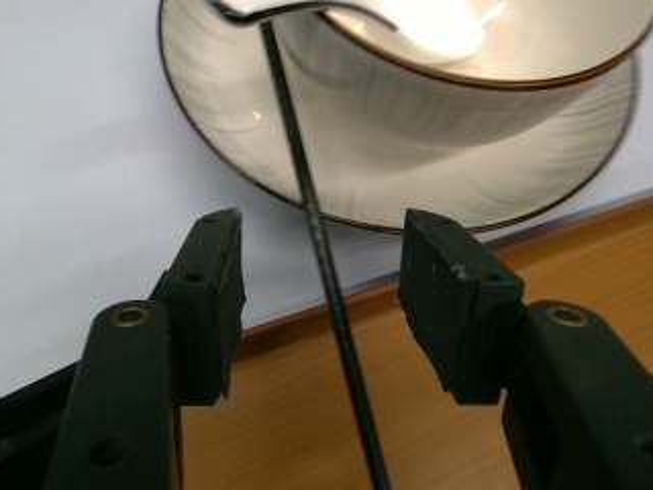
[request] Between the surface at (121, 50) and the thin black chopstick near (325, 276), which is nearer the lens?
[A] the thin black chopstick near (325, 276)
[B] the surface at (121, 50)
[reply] [A] the thin black chopstick near (325, 276)
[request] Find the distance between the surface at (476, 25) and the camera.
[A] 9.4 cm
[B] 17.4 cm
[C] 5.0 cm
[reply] [B] 17.4 cm
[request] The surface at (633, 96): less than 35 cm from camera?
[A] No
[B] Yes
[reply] [B] Yes
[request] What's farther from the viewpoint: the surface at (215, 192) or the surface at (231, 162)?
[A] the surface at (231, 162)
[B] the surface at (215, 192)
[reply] [B] the surface at (215, 192)
